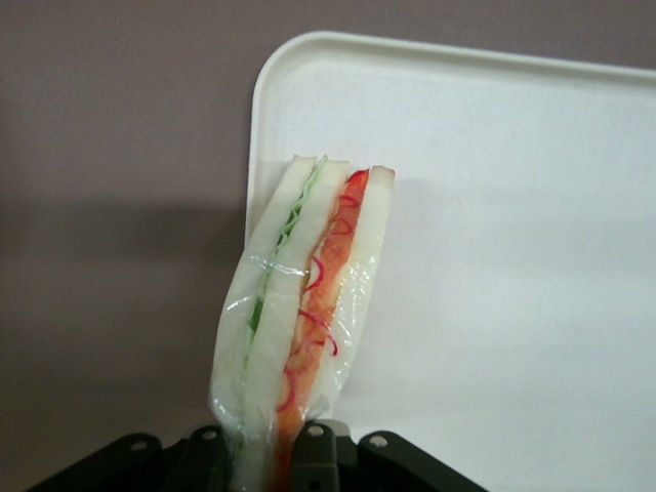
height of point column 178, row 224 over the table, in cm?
Approx. 0.0 centimetres.
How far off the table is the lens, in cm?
Approx. 21.6 centimetres.
